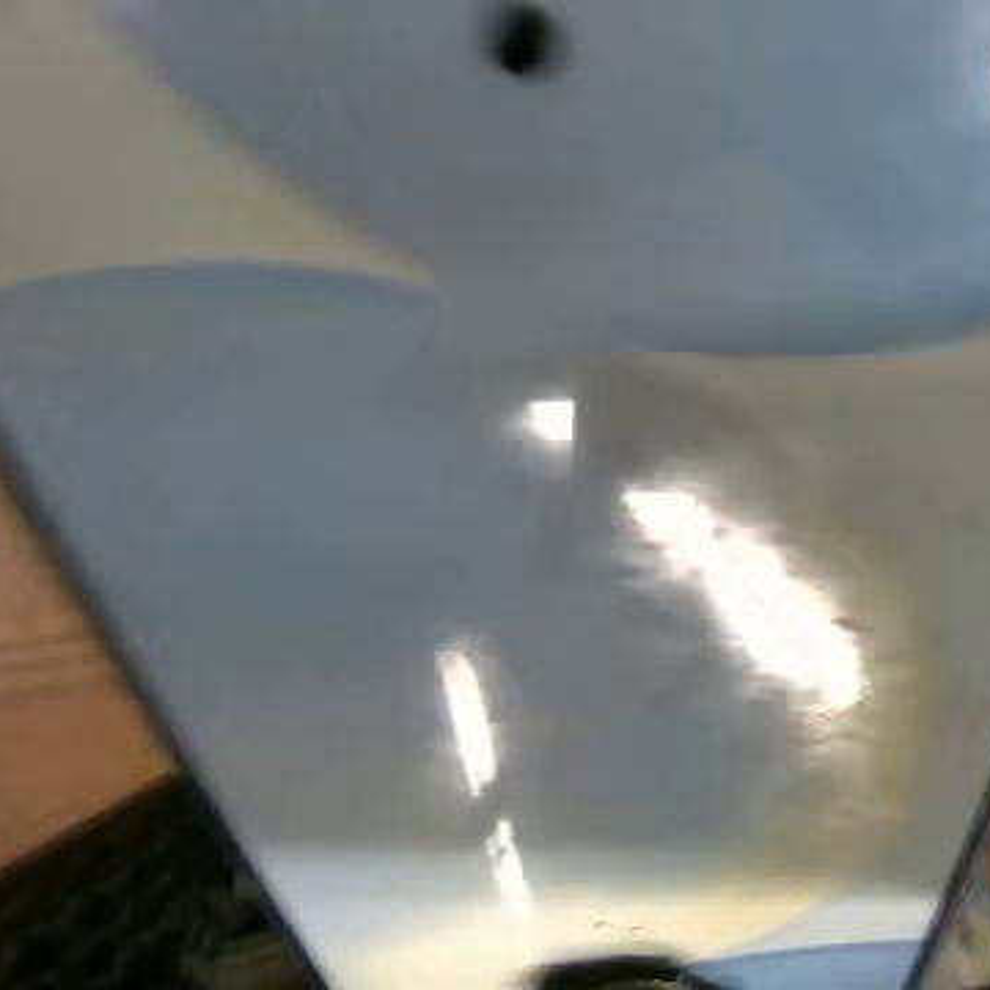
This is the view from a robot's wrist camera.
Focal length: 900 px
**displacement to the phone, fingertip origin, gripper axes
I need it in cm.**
left: 0.1 centimetres, up: 5.6 centimetres, back: 1.9 centimetres

